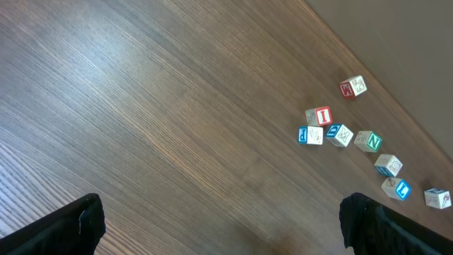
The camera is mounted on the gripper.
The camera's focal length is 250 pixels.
Would you need to slide right to line up with the top cube at [352, 86]? -> yes
Quick sanity check: is the green-faced cube at [368, 141] closer than 20 cm to the end effector tips? -> no
Tell me the distance from the viewpoint to the top cube at [352, 86]. Use centimetres. Leave out the unit. -> 45.9
